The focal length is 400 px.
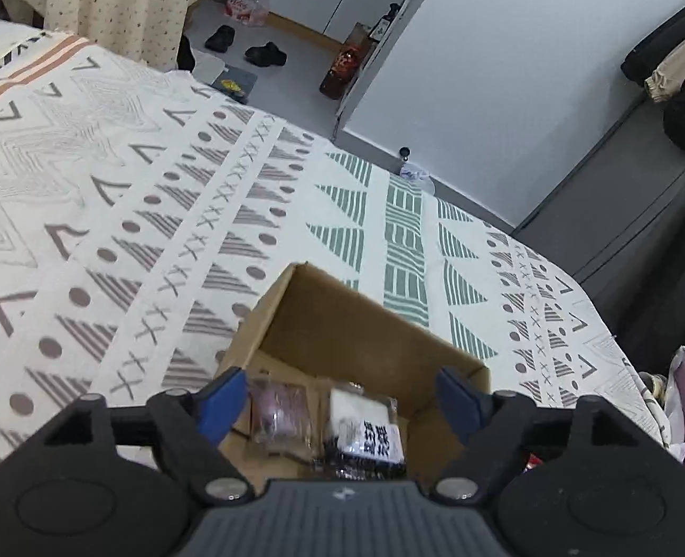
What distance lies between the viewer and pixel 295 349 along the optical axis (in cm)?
28.2

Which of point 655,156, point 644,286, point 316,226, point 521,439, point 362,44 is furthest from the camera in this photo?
point 362,44

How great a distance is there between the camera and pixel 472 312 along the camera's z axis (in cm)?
46.4

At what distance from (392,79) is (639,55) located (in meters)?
0.962

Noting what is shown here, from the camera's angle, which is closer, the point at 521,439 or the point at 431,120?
the point at 521,439

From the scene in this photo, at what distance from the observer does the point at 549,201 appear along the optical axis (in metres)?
1.550

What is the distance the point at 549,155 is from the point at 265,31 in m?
1.754

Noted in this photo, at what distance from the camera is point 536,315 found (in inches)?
20.62

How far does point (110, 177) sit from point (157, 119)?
128 mm

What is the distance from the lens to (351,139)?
150.0 centimetres

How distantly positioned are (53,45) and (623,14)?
1.684 metres

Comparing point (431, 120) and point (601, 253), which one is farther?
point (431, 120)

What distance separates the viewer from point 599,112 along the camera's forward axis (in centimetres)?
123.4

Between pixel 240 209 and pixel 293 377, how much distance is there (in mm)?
191

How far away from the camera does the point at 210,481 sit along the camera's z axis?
2.37 inches

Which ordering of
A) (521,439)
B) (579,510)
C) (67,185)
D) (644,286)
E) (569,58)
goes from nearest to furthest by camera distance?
(579,510) < (521,439) < (67,185) < (644,286) < (569,58)

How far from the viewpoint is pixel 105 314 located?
0.247m

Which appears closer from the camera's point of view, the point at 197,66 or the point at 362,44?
the point at 197,66

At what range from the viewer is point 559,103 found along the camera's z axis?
4.118ft

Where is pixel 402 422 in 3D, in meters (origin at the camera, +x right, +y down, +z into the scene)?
(0.049, 0.118, 0.304)

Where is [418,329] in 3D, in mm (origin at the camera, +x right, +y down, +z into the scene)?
(49, 33, 250)

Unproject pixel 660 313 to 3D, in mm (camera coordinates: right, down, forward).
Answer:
(630, 68, 585)

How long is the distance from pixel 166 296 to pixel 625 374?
2.123ft
